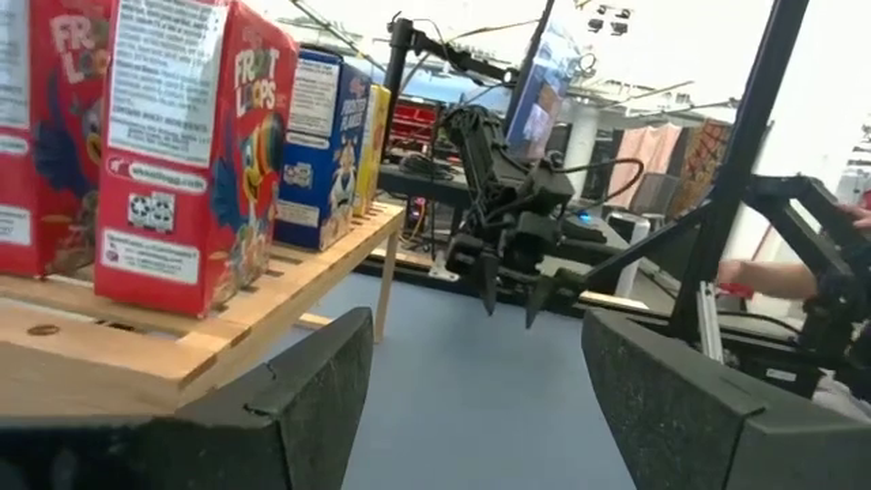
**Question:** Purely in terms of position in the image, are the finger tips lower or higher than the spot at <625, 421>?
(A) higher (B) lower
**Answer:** A

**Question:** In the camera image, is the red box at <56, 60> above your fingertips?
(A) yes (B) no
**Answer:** A

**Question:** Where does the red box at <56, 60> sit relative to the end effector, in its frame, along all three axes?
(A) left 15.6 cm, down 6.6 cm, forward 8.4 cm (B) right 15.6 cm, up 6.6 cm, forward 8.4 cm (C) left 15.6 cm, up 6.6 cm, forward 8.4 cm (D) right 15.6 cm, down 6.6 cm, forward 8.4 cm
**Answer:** C

